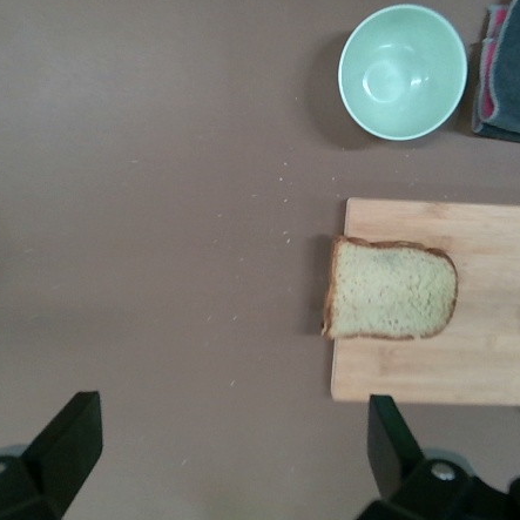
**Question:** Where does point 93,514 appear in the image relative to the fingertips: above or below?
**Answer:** In the image, point 93,514 is below the fingertips.

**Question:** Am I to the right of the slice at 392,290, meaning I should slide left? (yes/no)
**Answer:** No

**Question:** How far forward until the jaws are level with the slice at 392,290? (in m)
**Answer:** In the gripper's forward direction, the gap from the tips to the slice at 392,290 measures 0.326 m.

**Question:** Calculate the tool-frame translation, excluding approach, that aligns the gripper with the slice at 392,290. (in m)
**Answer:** To line the gripper up with the slice at 392,290 in its own frame, it should move 0.147 m to the right and 0.033 m down.

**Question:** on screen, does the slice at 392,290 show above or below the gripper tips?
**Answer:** The slice at 392,290 appears above the gripper tips in the 2D image.

